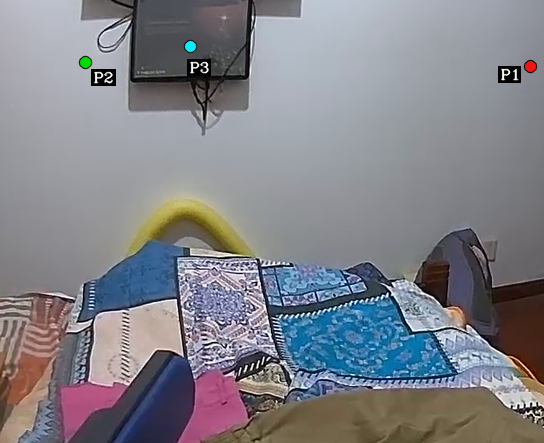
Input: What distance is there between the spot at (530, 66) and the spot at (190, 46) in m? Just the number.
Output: 1.4
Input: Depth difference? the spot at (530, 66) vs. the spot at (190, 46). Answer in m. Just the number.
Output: 0.3
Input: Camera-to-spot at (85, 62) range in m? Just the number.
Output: 1.6
